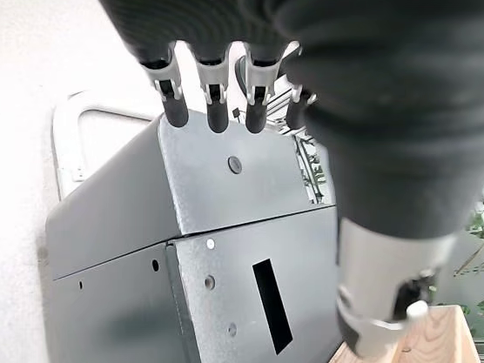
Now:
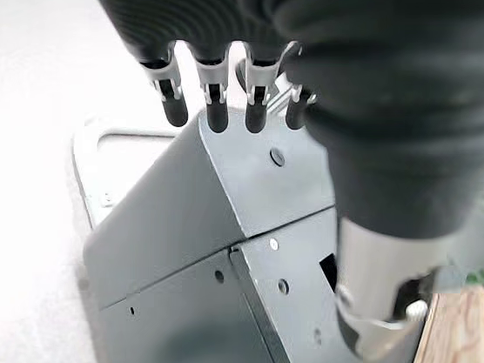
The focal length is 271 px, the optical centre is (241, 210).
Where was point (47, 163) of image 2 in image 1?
[25, 129]
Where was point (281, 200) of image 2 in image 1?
[229, 205]
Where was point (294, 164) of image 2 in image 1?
[250, 172]
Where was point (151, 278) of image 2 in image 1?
[100, 257]
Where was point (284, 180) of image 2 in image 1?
[237, 187]
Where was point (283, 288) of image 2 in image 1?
[209, 284]
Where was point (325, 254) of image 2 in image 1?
[261, 259]
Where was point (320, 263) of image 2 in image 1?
[254, 266]
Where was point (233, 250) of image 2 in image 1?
[169, 244]
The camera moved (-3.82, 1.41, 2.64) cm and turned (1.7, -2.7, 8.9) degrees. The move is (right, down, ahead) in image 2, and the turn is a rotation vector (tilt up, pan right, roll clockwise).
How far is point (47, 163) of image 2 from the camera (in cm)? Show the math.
Same point in image 1: (25, 129)
Lens distortion: small
With the camera's turn undone = (25, 129) rotated by (-1.7, 2.7, -8.9) degrees = (38, 172)
Disparity in x = 38 - 47 = -9 px, too small to triangulate
Depth ≈ 51.2 cm
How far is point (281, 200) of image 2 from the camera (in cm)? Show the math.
Same point in image 1: (229, 205)
Lens distortion: small
With the camera's turn undone = (229, 205) rotated by (-1.7, 2.7, -8.9) degrees = (242, 214)
Disparity in x = 242 - 281 = -39 px
Pixels from centre = 242 - 241 = 1 px
Depth = (focal length × move right - pixels from centre × move ahead) / disparity = (271 × (-3.82) - 1 × 2.64) / (-39) = (-1035.22 - 2.64) / (-39) = -1037.86 / (-39) = 26.6 cm
